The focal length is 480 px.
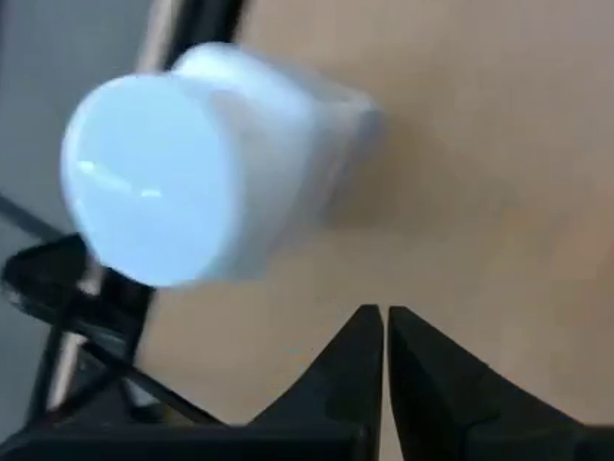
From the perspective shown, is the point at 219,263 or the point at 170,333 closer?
the point at 219,263

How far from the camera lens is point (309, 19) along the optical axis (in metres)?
0.152

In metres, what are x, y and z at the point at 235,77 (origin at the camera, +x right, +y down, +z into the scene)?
(-0.014, -0.031, 0.098)

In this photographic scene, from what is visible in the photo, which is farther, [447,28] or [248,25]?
[248,25]

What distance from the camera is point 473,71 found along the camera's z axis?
0.454 ft

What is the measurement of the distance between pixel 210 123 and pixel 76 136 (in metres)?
0.028

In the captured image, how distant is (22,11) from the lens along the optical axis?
1.169 m

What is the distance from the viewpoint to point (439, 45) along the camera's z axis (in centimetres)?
14.0

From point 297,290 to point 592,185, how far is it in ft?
0.338

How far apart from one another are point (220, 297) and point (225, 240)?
10.7 cm

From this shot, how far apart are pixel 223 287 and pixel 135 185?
102mm

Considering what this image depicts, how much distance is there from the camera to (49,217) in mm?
1301

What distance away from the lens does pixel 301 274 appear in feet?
0.571

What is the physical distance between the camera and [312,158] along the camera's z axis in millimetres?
107

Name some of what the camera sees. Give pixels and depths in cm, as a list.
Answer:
- white bottle (204, 164): 8.3 cm

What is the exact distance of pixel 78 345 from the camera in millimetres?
239

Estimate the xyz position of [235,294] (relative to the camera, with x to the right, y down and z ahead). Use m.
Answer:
(-0.027, 0.025, 0.186)
